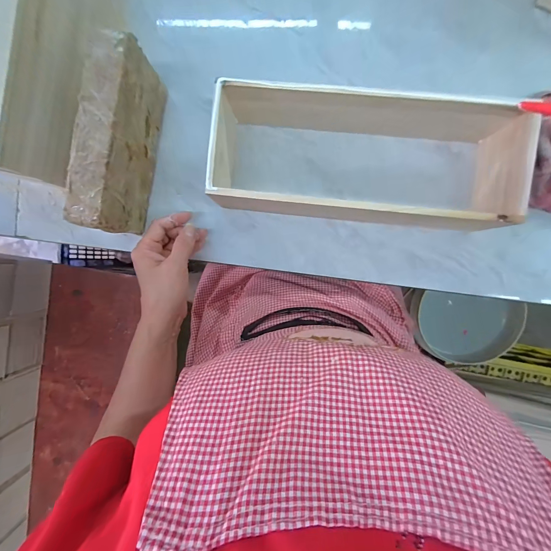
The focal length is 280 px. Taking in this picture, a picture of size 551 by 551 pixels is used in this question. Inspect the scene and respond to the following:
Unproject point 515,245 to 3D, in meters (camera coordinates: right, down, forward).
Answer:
(0.320, -0.040, 0.376)

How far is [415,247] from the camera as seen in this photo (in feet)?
1.261

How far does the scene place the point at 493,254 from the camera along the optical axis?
1.241 feet

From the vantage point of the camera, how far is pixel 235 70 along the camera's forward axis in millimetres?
381

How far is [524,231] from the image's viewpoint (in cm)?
37.4

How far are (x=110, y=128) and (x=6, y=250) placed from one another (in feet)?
4.195

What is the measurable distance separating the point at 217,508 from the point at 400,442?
10.7 centimetres

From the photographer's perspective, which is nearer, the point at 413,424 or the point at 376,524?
the point at 376,524

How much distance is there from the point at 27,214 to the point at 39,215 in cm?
1.7

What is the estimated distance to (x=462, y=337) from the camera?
747 millimetres

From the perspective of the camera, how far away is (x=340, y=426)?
0.178 metres

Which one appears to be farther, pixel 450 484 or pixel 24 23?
pixel 24 23

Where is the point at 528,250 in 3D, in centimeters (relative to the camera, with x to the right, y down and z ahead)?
(33.8, -3.3, 37.7)

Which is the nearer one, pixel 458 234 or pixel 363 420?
pixel 363 420

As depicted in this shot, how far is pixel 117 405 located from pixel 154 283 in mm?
140

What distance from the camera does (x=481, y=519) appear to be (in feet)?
0.453

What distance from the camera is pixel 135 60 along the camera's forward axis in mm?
311

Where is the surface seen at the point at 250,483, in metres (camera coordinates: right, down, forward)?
(-0.013, 0.112, 0.151)

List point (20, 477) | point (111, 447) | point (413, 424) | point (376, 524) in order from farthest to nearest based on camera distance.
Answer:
1. point (20, 477)
2. point (111, 447)
3. point (413, 424)
4. point (376, 524)

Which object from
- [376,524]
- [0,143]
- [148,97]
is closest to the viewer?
[376,524]

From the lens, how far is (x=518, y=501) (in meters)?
0.150

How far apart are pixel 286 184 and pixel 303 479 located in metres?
0.335

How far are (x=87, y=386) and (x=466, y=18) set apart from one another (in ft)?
3.239
